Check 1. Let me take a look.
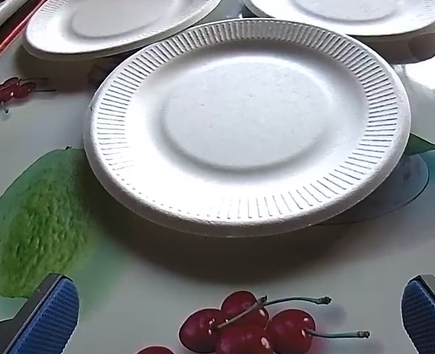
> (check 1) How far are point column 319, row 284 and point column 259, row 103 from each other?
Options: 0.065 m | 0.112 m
0.112 m
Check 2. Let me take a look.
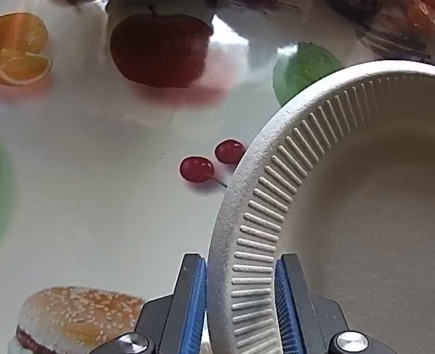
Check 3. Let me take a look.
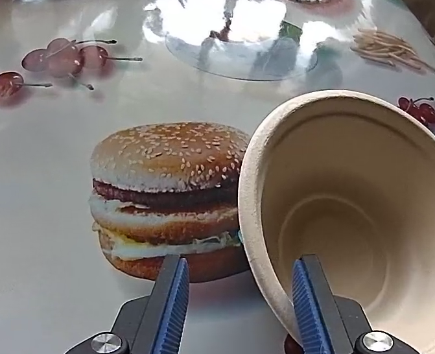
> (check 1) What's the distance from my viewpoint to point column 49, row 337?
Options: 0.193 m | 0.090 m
0.090 m
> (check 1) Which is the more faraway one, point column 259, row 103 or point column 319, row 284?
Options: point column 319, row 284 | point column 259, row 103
point column 259, row 103
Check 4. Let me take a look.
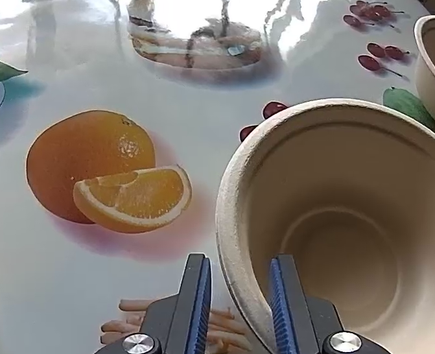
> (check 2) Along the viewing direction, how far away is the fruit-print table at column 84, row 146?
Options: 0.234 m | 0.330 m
0.234 m
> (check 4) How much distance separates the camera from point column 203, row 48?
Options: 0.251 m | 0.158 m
0.251 m
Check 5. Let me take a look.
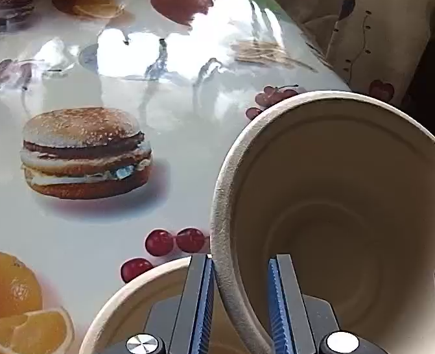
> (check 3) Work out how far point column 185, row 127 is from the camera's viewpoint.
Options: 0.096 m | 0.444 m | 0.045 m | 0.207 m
0.207 m
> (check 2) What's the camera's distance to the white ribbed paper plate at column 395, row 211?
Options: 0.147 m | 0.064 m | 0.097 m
0.147 m
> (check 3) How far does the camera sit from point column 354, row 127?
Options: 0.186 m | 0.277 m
0.186 m
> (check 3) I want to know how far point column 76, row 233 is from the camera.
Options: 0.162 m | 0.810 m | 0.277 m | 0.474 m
0.162 m
